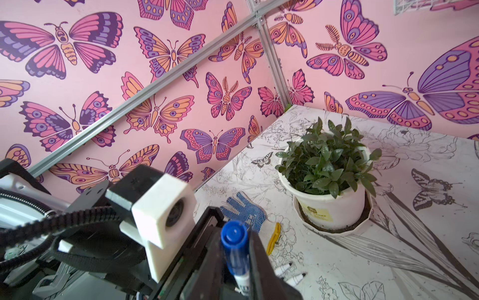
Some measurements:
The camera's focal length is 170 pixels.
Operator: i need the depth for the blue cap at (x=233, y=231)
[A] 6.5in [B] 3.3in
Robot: B
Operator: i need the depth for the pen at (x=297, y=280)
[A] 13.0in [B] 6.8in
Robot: A
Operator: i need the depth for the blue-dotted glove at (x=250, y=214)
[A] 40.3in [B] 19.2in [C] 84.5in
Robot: B
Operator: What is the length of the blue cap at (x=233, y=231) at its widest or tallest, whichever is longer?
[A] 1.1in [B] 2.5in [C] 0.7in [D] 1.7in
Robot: A
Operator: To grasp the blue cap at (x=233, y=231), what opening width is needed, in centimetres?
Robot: 1.2cm
